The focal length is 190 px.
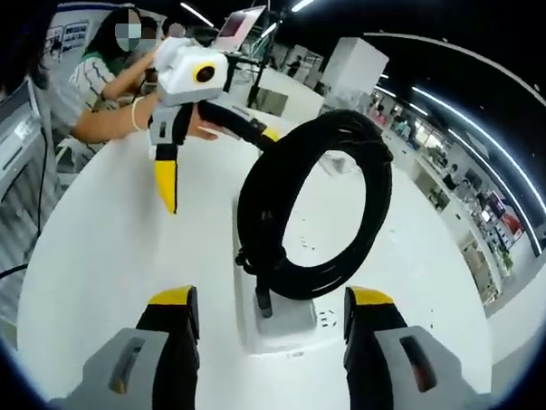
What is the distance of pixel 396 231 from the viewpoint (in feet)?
1.30

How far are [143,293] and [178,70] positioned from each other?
0.23m

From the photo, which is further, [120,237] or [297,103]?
[297,103]

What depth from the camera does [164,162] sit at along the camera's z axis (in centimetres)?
15.5

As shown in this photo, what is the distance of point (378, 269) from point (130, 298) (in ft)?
1.16

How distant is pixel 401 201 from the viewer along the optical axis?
0.55 m

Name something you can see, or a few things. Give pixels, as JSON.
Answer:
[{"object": "person", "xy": [101, 81]}]

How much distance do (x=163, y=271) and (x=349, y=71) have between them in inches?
197.71

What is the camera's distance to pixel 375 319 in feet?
0.23

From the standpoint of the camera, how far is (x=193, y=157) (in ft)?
1.02

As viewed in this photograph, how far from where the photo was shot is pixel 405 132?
3434 mm

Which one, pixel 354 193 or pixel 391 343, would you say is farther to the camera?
pixel 354 193

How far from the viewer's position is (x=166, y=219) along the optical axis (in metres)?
0.21

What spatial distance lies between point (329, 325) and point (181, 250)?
18.9 centimetres

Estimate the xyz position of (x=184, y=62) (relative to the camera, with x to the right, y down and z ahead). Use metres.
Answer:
(-0.092, -0.149, 0.142)

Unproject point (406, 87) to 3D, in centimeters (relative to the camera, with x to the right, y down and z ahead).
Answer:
(352.9, -313.1, 341.0)

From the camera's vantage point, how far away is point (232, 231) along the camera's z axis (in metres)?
0.23

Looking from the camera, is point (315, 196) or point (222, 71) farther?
point (315, 196)
